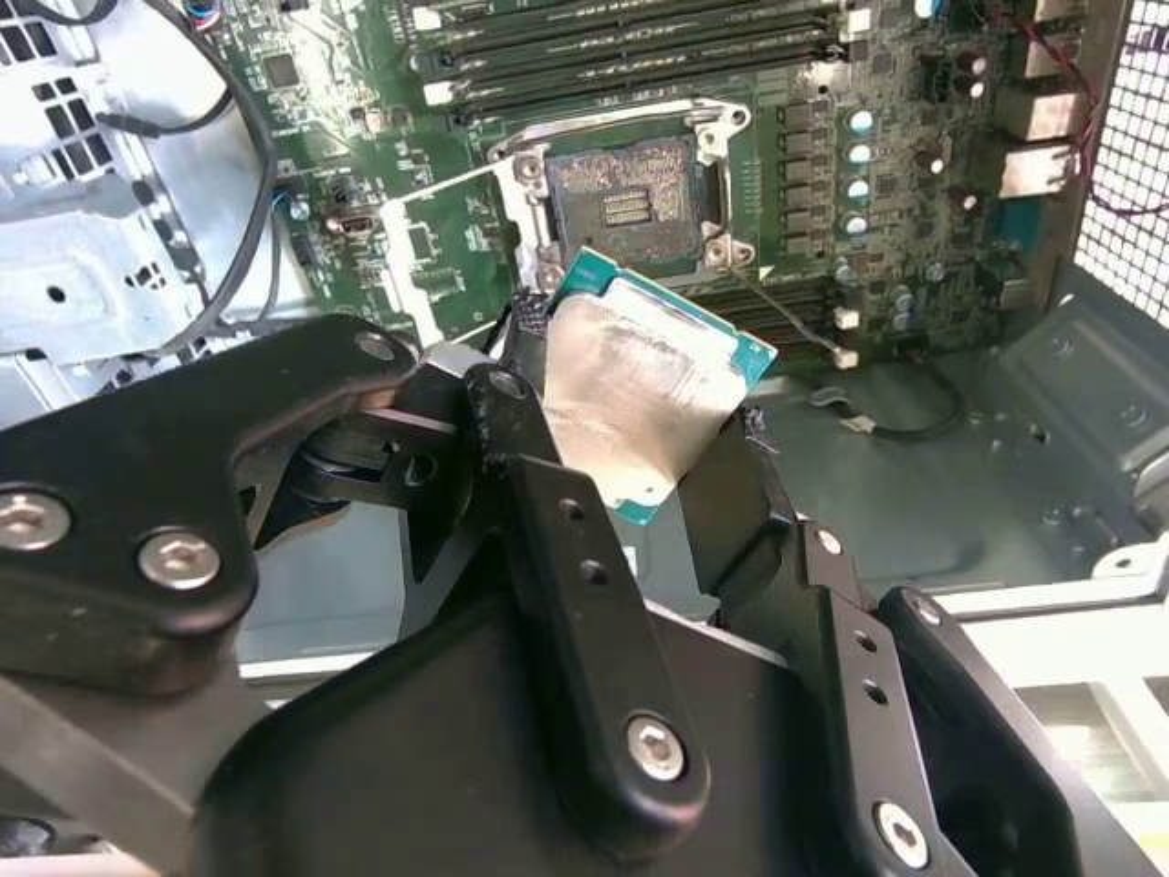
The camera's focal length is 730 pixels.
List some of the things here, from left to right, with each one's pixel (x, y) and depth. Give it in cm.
black cable: [130, 125]; 28.6 cm
black cable: [262, 318]; 34.5 cm
green motherboard: [441, 159]; 28.8 cm
black cable: [853, 419]; 31.2 cm
red wire: [1031, 31]; 24.6 cm

